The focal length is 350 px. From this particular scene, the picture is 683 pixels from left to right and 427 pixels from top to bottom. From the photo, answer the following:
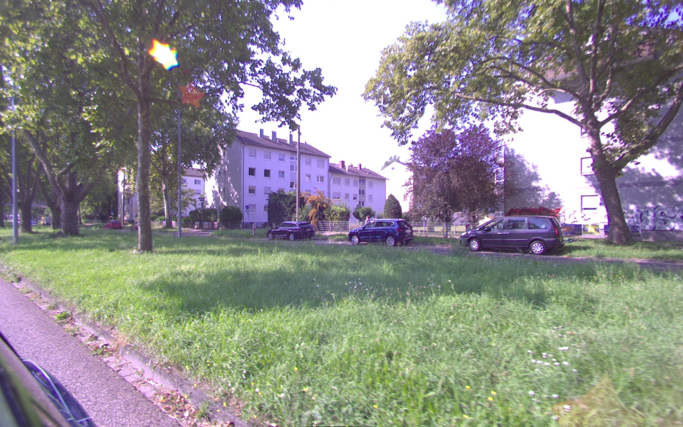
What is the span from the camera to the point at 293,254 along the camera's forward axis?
28.9 ft

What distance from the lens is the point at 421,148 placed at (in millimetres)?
29666

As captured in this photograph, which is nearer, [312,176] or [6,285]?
[6,285]

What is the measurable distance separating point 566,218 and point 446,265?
25.1 metres

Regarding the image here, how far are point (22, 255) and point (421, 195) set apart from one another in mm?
25542

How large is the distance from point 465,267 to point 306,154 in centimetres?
5607

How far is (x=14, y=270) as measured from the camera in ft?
28.0

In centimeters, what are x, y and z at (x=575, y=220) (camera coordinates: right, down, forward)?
(1788, 61, 2650)

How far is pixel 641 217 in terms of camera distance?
24.0 m

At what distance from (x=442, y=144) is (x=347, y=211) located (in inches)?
598

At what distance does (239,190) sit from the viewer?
2091 inches

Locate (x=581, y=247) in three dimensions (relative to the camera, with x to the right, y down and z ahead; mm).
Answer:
(11048, 1552, 15980)

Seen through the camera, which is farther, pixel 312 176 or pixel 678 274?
pixel 312 176

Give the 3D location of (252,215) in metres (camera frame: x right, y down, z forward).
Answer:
(-12.76, 0.47, 54.19)

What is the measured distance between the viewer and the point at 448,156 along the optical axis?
28525 mm

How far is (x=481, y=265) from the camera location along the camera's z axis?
23.0ft

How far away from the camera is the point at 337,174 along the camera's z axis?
67.4m

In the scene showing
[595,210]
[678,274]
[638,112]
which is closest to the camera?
[678,274]

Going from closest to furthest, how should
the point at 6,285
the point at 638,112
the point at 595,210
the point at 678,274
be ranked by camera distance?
the point at 678,274
the point at 6,285
the point at 638,112
the point at 595,210

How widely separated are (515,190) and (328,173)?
41228mm

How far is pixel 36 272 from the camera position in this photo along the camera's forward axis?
7.71 m

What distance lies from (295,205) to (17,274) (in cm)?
3041

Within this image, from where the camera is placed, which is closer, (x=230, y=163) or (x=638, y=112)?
(x=638, y=112)
